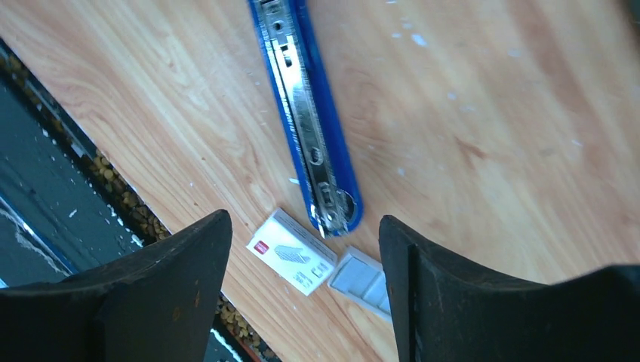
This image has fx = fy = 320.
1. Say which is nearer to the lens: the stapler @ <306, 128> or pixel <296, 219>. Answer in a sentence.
Of the stapler @ <306, 128> and pixel <296, 219>, the shallower in depth is the stapler @ <306, 128>.
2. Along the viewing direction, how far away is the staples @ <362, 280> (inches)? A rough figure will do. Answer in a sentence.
The camera sees the staples @ <362, 280> at a depth of 9 in.
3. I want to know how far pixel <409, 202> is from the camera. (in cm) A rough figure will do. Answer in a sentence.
The z-distance from the camera to pixel <409, 202> is 21 cm.
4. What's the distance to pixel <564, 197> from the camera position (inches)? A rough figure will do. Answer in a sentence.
In camera coordinates, pixel <564, 197> has a depth of 8 in.
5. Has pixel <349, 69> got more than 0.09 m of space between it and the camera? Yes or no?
Yes.
